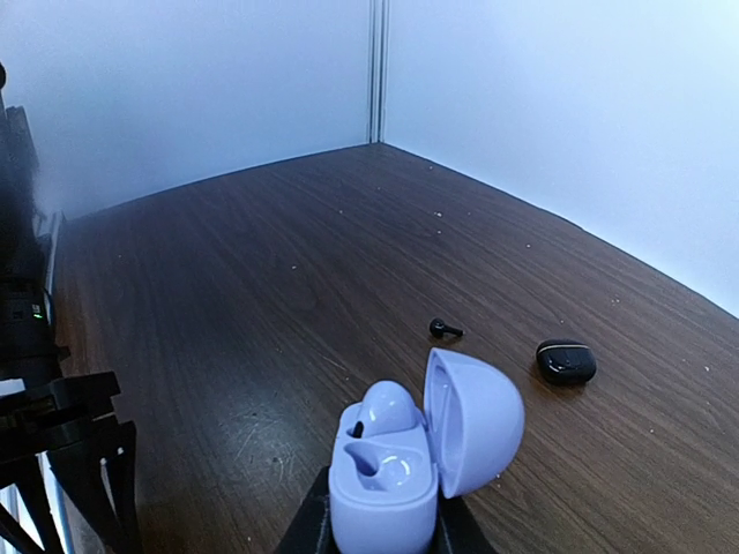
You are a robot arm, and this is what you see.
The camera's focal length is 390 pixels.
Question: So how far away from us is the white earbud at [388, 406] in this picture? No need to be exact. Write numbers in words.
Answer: nine centimetres

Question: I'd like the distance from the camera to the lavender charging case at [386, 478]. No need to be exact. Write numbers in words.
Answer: seven centimetres

